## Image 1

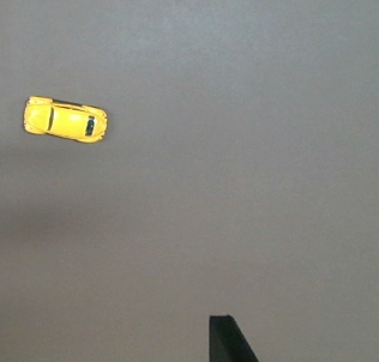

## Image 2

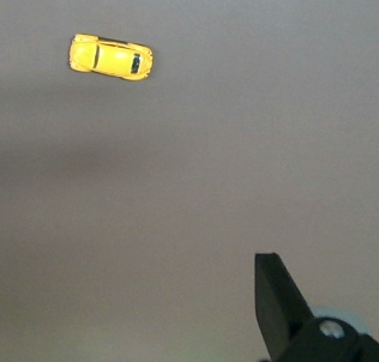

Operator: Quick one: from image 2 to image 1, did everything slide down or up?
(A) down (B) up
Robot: (A) down
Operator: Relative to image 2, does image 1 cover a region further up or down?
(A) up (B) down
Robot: (A) up
